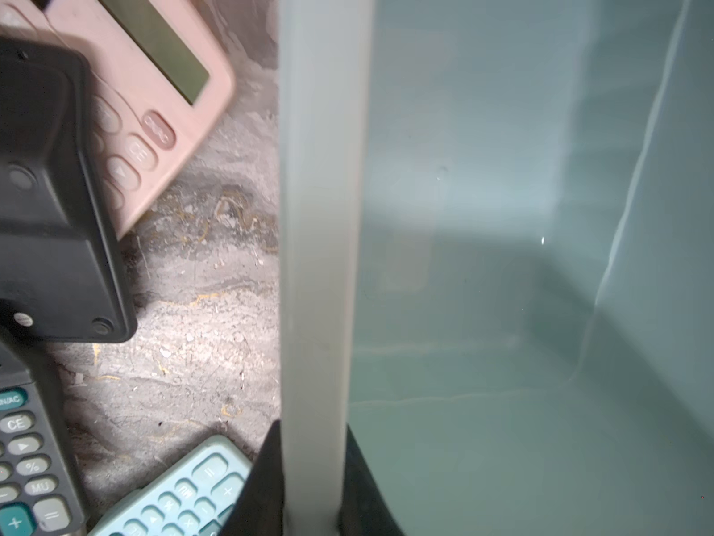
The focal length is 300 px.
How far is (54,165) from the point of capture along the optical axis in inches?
4.06

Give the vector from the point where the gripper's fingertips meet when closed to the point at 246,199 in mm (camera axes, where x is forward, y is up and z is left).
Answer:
(80, 88, 54)

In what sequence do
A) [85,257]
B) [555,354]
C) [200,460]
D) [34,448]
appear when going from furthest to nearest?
[555,354]
[200,460]
[34,448]
[85,257]

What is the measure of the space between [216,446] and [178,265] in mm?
125

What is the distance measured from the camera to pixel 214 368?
19.7 centimetres

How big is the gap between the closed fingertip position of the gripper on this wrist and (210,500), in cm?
18.1

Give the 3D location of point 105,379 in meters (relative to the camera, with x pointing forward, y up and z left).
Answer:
(0.178, -0.070, 0.168)

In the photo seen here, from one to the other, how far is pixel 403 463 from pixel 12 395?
22.8cm

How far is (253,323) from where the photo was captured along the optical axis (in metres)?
0.20

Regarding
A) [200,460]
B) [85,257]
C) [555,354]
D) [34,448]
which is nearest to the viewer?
[85,257]

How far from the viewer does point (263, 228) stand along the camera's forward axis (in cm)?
18.2

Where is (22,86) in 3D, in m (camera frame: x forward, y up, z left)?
(0.099, 0.068, 0.133)

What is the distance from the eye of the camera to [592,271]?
0.719 feet

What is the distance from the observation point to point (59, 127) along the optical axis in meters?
0.10

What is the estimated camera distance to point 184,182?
0.16 m

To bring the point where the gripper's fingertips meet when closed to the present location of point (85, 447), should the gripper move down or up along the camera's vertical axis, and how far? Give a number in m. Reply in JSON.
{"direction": "down", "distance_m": 0.069}

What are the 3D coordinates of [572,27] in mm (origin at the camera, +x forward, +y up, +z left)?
(198, 133, -125)

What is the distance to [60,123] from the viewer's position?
10.1cm

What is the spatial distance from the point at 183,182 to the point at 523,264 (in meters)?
0.23

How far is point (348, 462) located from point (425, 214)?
0.16 metres

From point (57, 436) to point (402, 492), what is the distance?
0.21 m

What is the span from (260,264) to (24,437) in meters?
0.17

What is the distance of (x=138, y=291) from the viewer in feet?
0.56

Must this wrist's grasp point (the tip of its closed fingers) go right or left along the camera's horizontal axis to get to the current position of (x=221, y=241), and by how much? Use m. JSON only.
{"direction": "left", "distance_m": 0.072}

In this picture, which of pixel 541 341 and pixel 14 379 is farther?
pixel 541 341

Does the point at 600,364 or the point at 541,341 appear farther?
the point at 541,341
